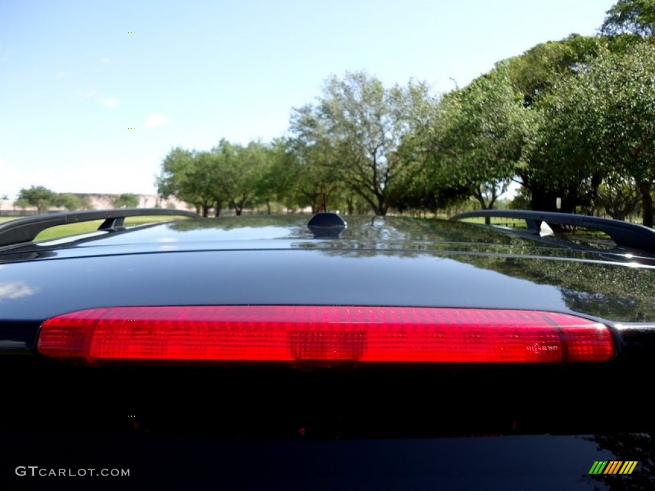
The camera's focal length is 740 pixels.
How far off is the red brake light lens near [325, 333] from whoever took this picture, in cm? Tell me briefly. The distance from the camera to the red brake light lens near [325, 333] is 48.2 centimeters.
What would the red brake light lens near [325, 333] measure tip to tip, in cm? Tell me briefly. The real-world length of the red brake light lens near [325, 333] comes to approximately 37.5 centimeters.
